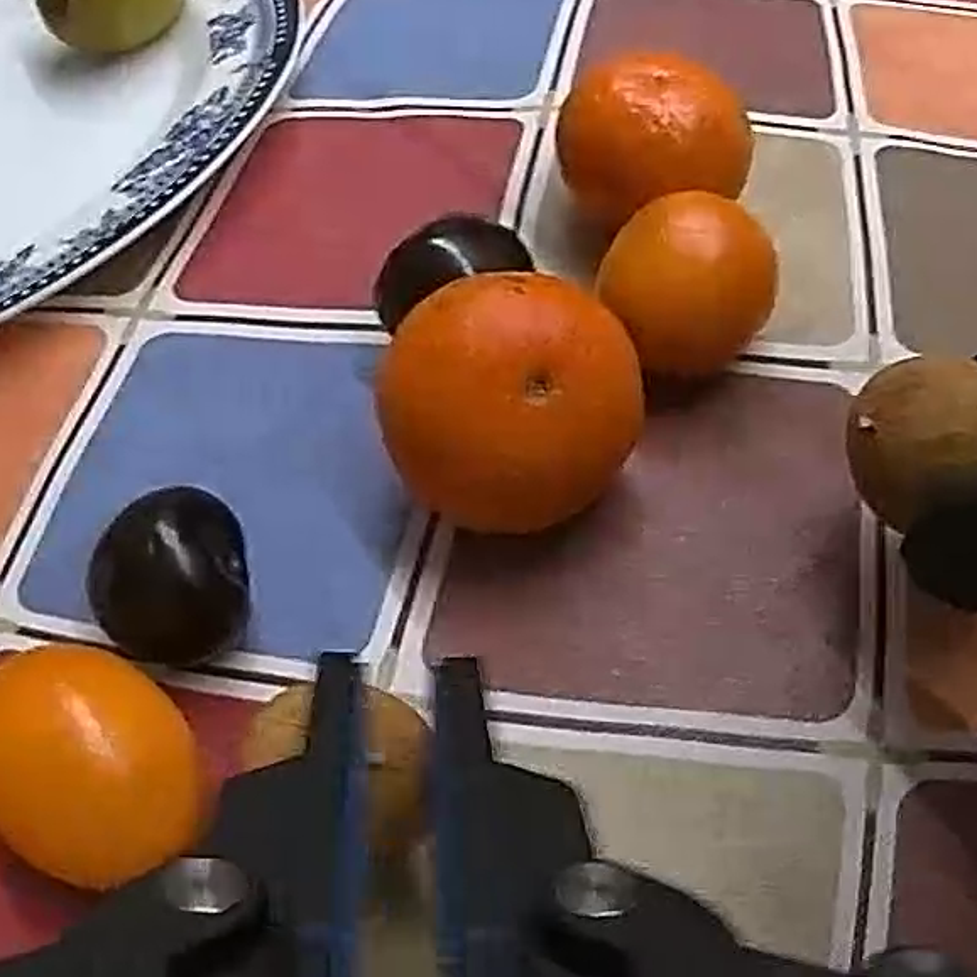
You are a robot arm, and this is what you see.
### Would shifting the small brown round fruit at x=930, y=425 a little to the right in the picture bring it closer to the dark fruit at x=169, y=570 there?
No

### Which image direction, right or left, takes a centred tool away from the dark fruit at x=169, y=570?
Right

